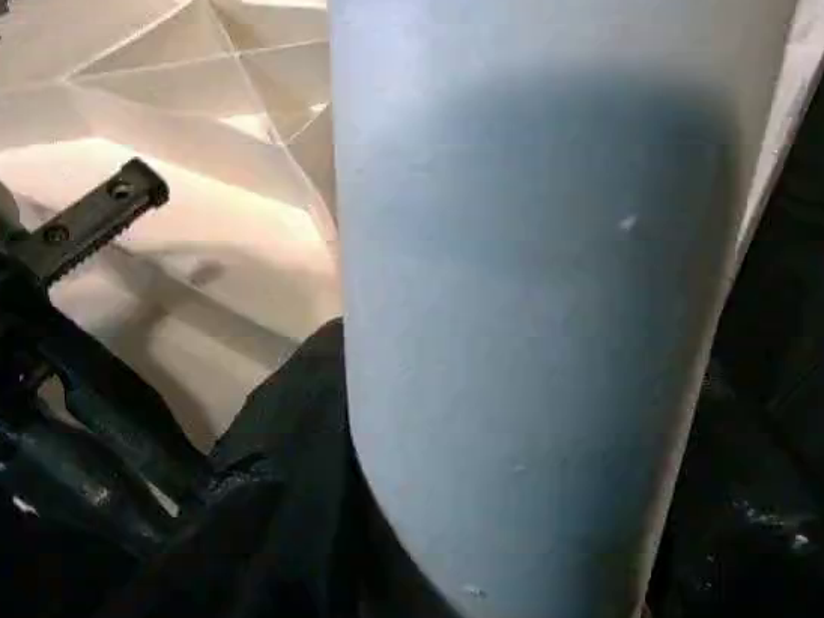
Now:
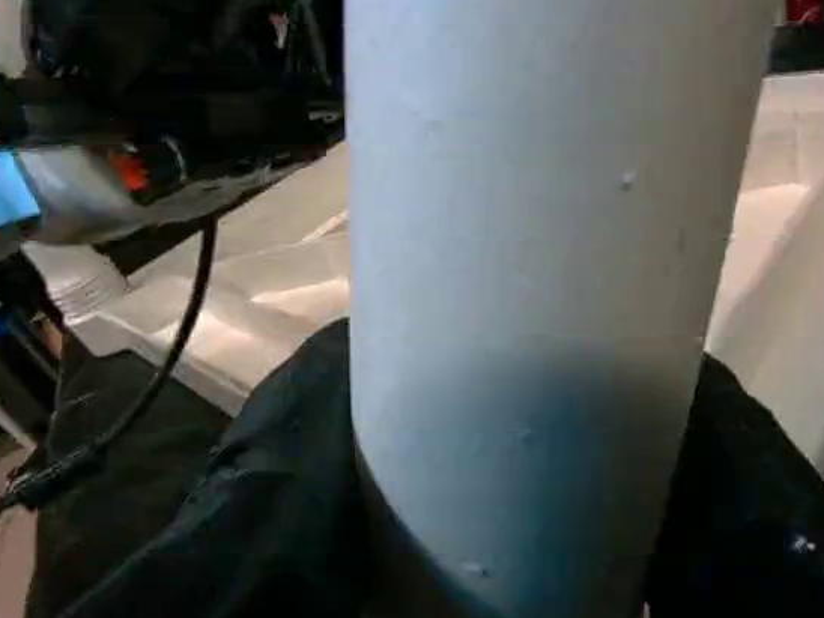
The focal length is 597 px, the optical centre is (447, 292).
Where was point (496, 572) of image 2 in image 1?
moved
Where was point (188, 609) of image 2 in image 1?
on the gripper
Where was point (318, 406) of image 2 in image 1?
on the gripper
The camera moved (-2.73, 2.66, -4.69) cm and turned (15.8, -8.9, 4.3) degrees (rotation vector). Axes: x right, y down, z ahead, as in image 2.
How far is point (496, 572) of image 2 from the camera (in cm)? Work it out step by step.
Match in image 1: it moved, so can't triangulate
Depth ≈ 6.8 cm
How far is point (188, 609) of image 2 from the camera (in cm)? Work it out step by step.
Match in image 1: it moves with the camera, so can't triangulate
Depth ≈ 4.9 cm
